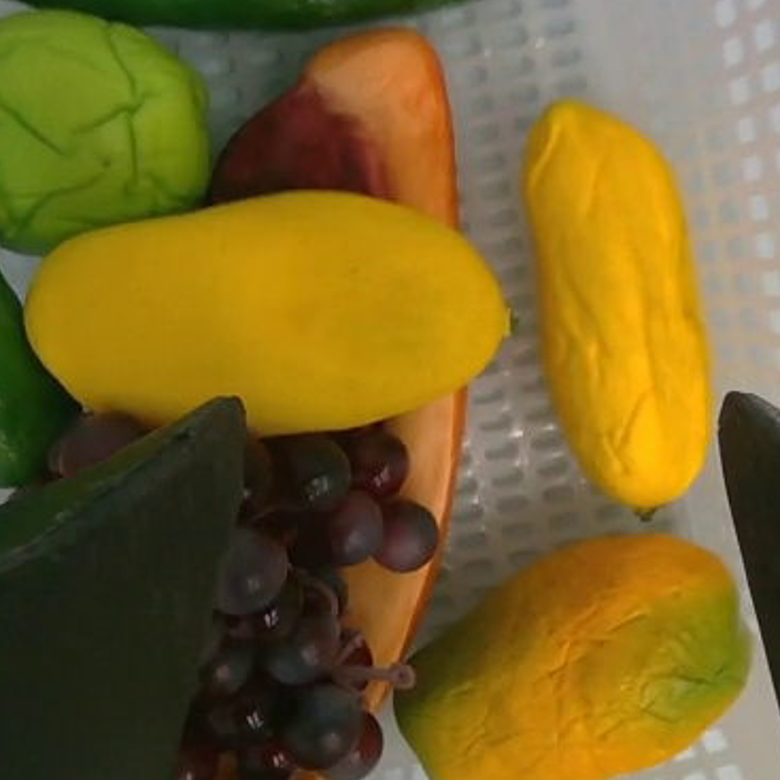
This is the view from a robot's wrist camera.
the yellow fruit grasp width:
4.7 cm
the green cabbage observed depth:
20.5 cm
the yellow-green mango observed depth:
21.4 cm
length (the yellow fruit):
12.1 cm
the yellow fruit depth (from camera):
23.1 cm
